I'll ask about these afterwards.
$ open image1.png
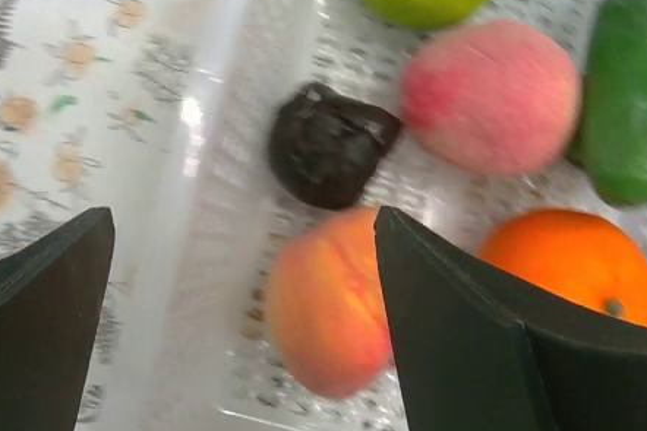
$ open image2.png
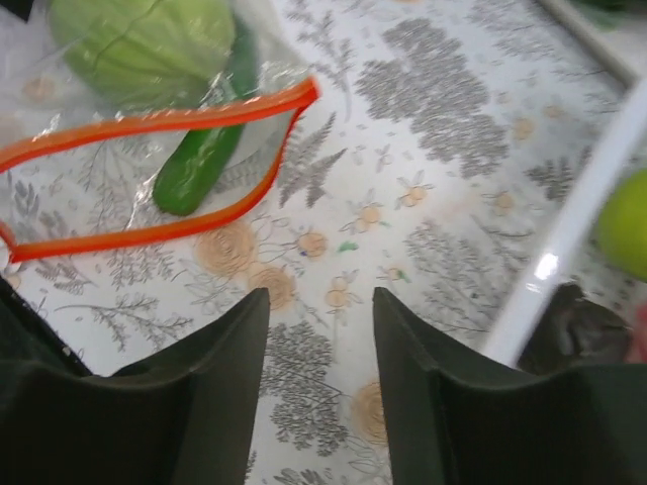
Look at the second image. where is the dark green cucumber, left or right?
left
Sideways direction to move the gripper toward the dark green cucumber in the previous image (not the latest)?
right
